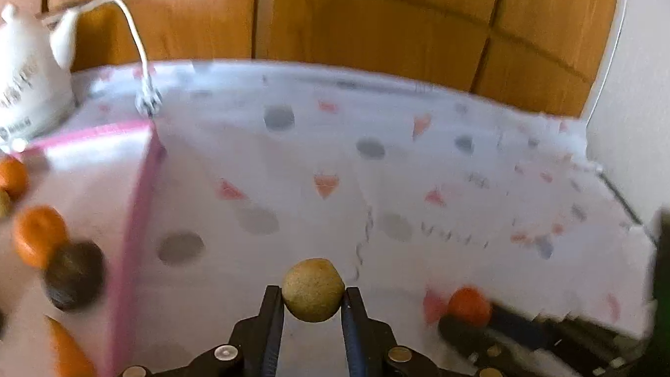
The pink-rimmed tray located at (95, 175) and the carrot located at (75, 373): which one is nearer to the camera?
I'd say the carrot.

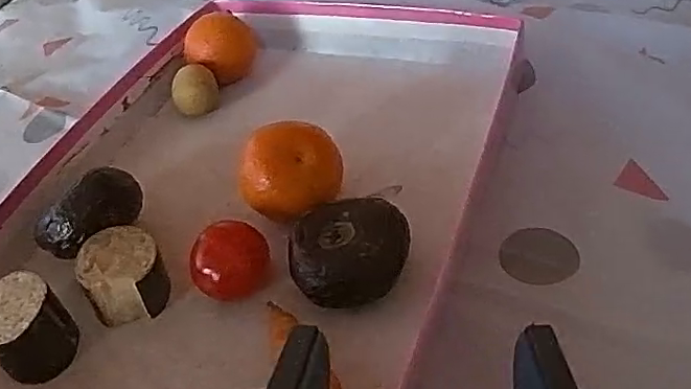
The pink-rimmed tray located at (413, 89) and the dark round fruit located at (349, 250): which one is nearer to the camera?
I'd say the dark round fruit.

